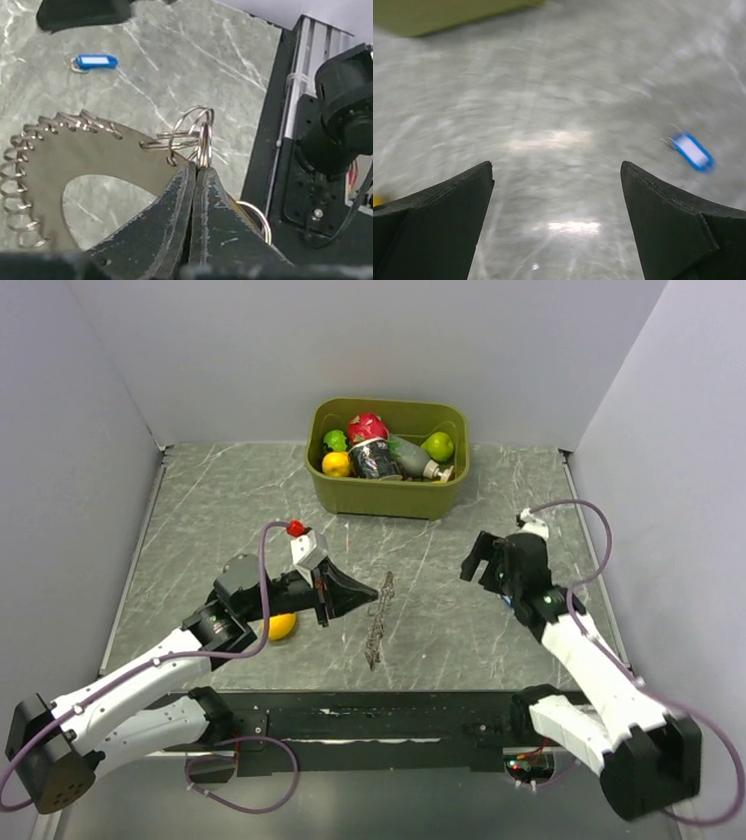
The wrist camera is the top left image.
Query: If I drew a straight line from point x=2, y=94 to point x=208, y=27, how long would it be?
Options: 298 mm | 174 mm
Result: 298 mm
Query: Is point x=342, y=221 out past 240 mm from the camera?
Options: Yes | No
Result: Yes
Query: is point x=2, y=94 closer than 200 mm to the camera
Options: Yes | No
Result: No
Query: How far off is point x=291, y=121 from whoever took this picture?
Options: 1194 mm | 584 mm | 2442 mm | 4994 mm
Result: 584 mm
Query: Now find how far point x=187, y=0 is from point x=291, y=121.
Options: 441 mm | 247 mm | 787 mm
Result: 247 mm
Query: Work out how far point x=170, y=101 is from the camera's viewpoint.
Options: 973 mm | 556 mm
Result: 556 mm
